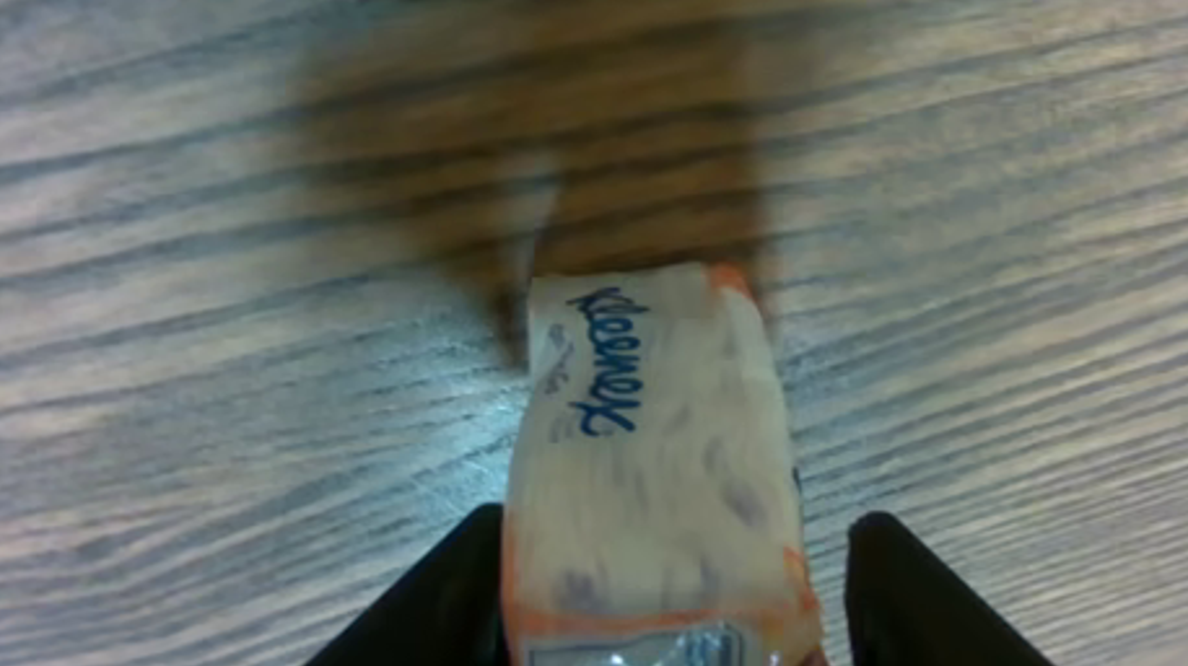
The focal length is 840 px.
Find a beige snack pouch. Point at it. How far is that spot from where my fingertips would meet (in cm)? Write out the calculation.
Where the fingertips would meet: at (691, 551), depth ~ 9.5 cm
Beige snack pouch: at (662, 612), depth ~ 7.1 cm
Ahead = object depth - fingertip depth = 7.1 - 9.5 = -2.4 cm
Right of the fingertips ~ -0.2 cm
Down from the fingertips ~ -0.4 cm
Straight-line distance = sqrt(ahead**2 + right**2 + down**2) = sqrt((-2.4)**2 + (-0.2)**2 + (-0.4)**2) = 2.4 cm
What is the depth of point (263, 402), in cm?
10.8
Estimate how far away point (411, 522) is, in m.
0.119
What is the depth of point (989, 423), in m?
0.127
